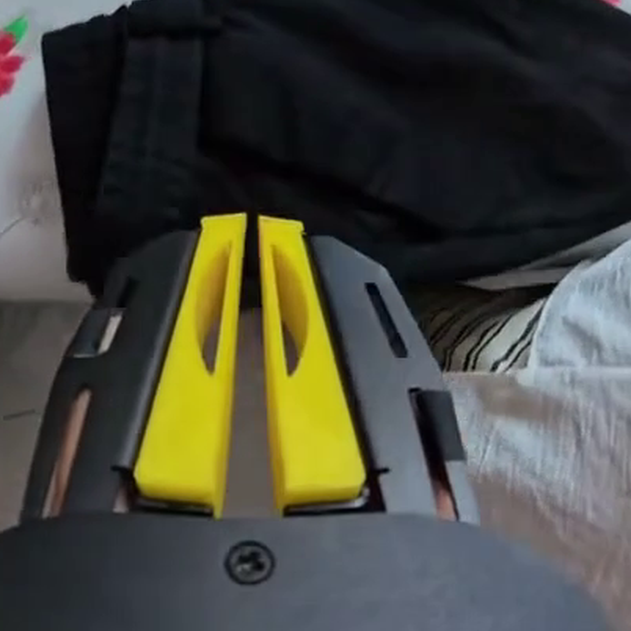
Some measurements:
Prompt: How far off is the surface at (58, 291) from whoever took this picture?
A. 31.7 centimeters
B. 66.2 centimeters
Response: A. 31.7 centimeters

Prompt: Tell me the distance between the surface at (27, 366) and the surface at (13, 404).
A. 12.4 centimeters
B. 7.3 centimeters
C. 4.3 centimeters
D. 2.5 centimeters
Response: A. 12.4 centimeters

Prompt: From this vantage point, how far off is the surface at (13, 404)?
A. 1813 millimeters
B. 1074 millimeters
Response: B. 1074 millimeters

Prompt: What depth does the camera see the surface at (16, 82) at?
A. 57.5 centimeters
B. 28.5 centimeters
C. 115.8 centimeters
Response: B. 28.5 centimeters

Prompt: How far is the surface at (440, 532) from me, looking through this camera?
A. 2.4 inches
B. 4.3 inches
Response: A. 2.4 inches

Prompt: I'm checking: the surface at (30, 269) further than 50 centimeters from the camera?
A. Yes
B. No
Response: B. No

